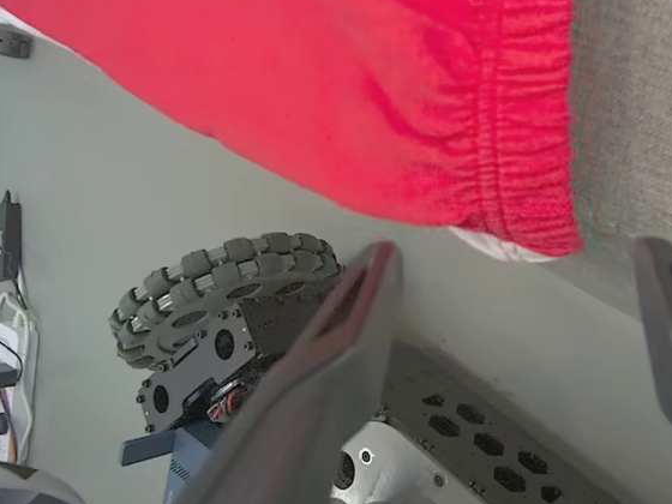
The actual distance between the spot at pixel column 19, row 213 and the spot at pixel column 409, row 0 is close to 111 centimetres.
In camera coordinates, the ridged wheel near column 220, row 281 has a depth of 50 centimetres.
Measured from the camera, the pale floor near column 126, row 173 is 89 centimetres away.
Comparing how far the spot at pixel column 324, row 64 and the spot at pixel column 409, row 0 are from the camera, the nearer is the spot at pixel column 409, row 0.
